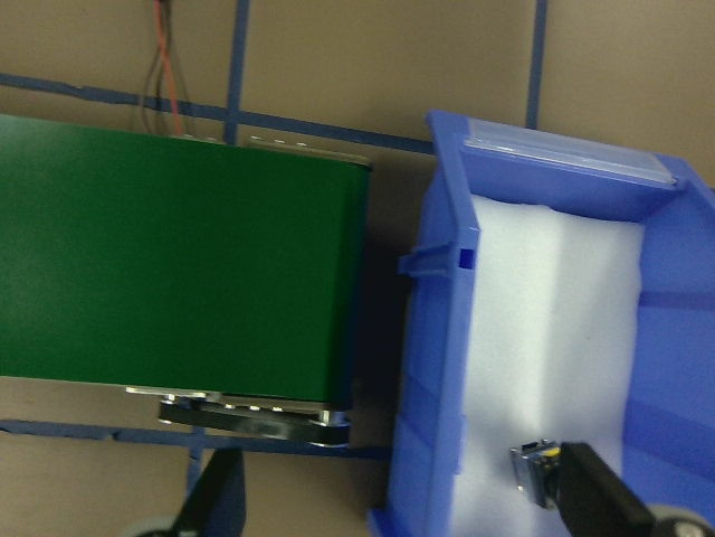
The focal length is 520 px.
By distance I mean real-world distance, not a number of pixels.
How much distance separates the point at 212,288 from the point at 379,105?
19.5cm

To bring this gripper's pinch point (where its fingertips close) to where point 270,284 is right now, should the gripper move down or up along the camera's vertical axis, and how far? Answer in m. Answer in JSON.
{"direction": "up", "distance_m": 0.048}

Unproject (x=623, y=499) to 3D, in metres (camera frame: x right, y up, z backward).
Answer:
(0.058, -0.050, -0.113)

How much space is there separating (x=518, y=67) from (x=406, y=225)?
0.527 ft

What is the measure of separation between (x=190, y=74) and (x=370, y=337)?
23.7cm

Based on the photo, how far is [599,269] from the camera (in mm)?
396

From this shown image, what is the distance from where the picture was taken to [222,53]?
0.387 meters

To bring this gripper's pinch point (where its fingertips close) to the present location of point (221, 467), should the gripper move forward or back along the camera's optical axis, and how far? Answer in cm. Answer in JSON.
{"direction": "back", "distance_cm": 2.8}

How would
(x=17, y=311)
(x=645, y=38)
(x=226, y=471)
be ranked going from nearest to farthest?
(x=226, y=471) → (x=17, y=311) → (x=645, y=38)

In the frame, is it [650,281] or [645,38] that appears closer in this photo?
[650,281]

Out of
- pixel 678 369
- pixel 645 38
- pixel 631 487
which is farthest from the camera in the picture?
pixel 645 38

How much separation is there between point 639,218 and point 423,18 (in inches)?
9.06

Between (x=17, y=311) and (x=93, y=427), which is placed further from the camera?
(x=93, y=427)

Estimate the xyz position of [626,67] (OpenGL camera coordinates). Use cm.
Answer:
(22.4, 16.9, -43.6)

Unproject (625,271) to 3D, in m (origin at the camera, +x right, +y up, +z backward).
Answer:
(0.204, -0.002, -0.399)

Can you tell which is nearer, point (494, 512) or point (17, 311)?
point (17, 311)

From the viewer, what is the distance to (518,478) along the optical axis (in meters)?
0.377

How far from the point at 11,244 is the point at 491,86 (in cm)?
35.5

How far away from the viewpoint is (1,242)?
0.982ft

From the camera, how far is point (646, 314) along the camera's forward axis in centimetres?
39.2

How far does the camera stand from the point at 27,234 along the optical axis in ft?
0.989

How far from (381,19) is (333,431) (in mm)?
309

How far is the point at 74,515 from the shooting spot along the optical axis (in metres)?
0.364

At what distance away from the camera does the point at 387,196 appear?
1.323 ft

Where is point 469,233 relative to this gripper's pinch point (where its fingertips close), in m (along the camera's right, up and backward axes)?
(0.045, 0.076, -0.107)

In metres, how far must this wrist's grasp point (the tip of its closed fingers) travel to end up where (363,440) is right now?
0.246

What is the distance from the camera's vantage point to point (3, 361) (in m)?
0.295
